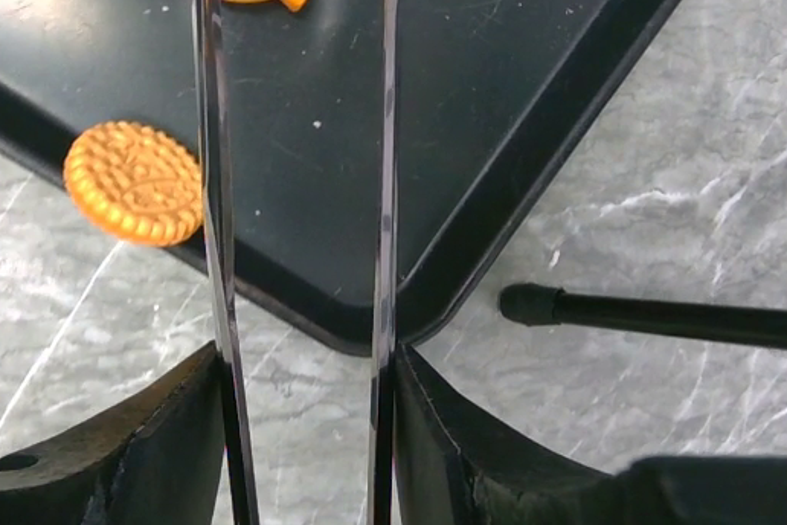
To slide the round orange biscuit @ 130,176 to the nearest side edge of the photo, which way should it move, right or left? left
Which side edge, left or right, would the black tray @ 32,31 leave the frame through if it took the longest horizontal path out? right
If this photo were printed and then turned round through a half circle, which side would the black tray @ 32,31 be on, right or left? right
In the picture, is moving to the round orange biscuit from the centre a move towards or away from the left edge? towards
